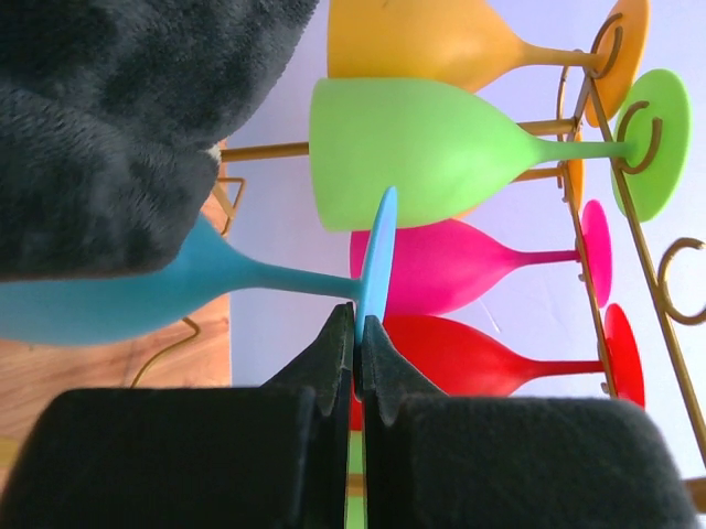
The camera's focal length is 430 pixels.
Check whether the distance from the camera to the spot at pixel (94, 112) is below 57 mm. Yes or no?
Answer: No
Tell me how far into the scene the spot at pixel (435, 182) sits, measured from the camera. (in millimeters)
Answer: Approximately 223 mm
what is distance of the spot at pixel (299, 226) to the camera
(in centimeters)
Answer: Approximately 58.5 cm
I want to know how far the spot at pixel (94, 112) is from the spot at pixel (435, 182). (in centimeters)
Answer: Approximately 16.2 cm
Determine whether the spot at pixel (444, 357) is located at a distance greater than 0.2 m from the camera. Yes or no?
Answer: Yes
